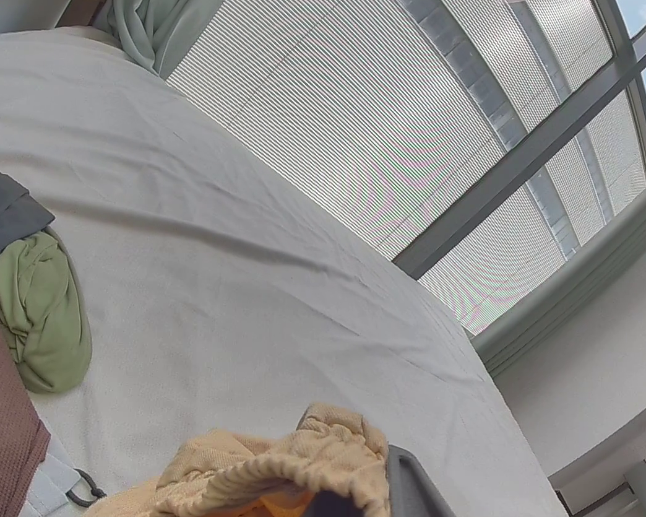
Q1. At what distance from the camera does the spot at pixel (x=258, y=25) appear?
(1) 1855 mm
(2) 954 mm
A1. (2) 954 mm

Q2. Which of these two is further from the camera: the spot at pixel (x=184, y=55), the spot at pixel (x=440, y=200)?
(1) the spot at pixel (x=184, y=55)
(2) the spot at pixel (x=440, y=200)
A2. (2) the spot at pixel (x=440, y=200)

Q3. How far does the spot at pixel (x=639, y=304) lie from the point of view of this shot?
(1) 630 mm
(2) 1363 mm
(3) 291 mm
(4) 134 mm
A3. (2) 1363 mm

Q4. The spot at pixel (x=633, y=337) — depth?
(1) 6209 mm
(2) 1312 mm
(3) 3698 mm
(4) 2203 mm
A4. (2) 1312 mm

